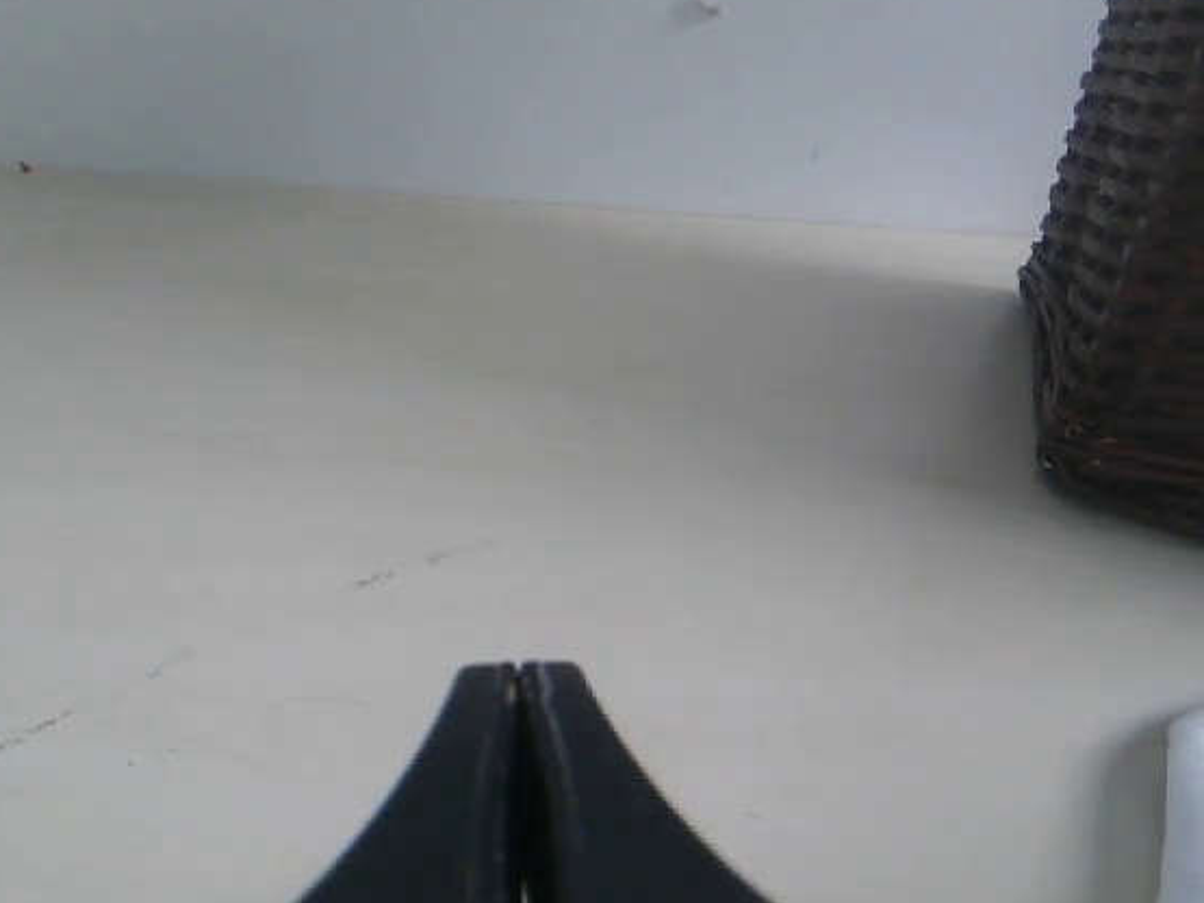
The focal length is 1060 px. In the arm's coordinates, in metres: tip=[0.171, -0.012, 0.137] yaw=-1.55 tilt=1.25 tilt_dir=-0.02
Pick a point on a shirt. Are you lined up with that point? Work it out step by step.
Shirt: pixel (1181, 856)
Where the gripper would land if it went straight down: below the picture
Error right in the picture ≈ 0.206 m
Error up in the picture ≈ 0.091 m
Picture right, in the arm's axes = (cos(yaw), sin(yaw)) = (cos(-1.55), sin(-1.55)) = (0.021, -1.000)
Picture up, in the arm's axes = (-sin(yaw), cos(yaw)) = (1.000, 0.021)
Move = error right × picture right + error up × picture up = 0.206 × (0.021, -1.000) + 0.091 × (1.000, 0.021) = (0.095, -0.204) m
Target = tip + move = (0.171, -0.012) + (0.095, -0.204) = (0.266, -0.216) m
Distance to move = √(0.095² + (-0.204)²) = 0.225 m
Lined up (within 0.02 m)? 0.225 ≥ 0.02, so no
